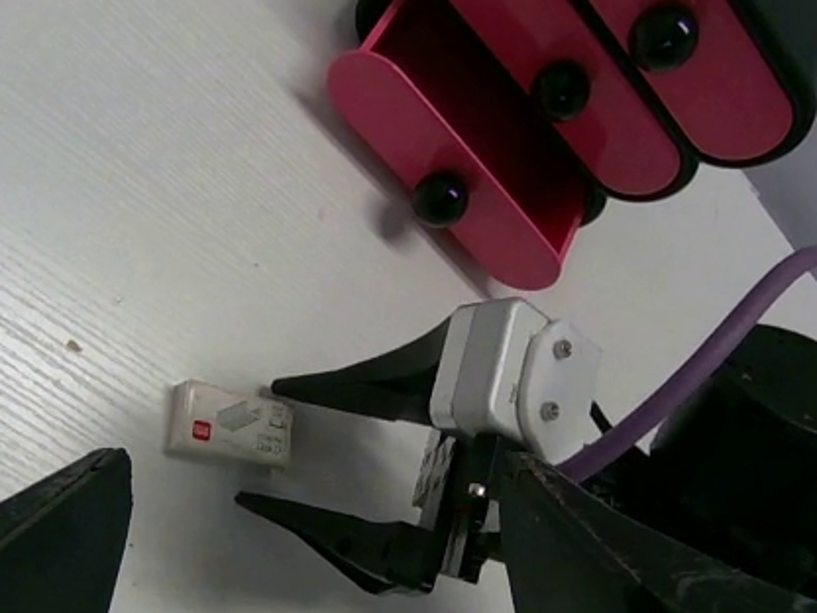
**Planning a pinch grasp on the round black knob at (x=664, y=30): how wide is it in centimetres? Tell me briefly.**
Just about 2.9 cm.

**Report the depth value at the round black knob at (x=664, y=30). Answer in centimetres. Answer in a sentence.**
I'd say 34.2 cm.

